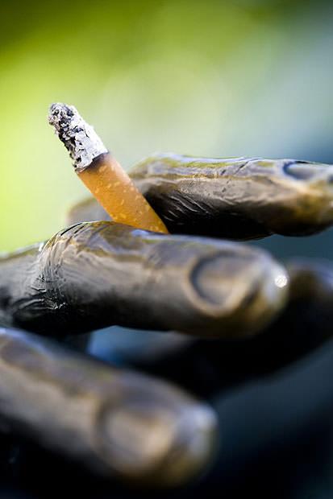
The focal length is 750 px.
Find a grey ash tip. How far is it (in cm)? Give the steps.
Pixel: (76, 135)
Edges: (54, 103), (92, 160)
Apparent span = √((92 - 54)² + (160 - 103)²) = 69 px
Physical span ≈ 1.4 cm
Distance = focal length · physical span / apparent span = 750 · 1.4 / 69 = 15.2 cm
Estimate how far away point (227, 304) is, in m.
0.128
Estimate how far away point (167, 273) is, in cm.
13.4
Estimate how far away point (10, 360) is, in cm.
14.3
